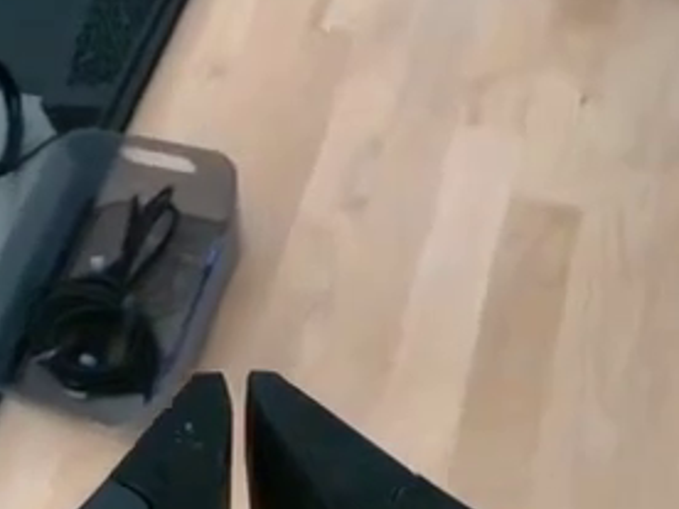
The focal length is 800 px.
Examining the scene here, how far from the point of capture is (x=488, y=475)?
506 mm

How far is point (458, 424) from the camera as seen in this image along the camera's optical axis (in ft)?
1.71

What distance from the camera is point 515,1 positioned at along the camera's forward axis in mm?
679

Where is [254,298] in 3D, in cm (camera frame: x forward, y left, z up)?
(56.5, 6.2, -3.1)

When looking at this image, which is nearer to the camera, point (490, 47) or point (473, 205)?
point (473, 205)

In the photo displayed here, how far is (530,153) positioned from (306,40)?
202 mm

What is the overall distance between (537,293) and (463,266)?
1.96 inches

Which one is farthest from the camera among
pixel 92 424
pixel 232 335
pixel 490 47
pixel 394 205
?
pixel 490 47

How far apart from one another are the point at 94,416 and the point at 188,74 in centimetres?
30.6

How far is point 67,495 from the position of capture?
1.642 feet

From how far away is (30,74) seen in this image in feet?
5.80

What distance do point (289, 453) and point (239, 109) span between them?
57.9 cm

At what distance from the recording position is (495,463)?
509mm

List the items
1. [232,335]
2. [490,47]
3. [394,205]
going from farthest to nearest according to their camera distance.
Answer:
[490,47], [394,205], [232,335]

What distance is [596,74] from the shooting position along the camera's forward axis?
0.64 m

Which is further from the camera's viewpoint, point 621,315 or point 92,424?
point 621,315

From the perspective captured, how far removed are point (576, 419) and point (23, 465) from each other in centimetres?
35.7

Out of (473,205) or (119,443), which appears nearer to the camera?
(119,443)

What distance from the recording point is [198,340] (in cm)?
52.0

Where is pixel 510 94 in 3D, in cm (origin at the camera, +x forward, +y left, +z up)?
(63.8, -12.4, 12.0)

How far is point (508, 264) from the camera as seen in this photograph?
0.57m

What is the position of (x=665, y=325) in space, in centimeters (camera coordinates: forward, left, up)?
(54.9, -19.9, -4.5)

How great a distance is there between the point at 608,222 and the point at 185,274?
0.29m
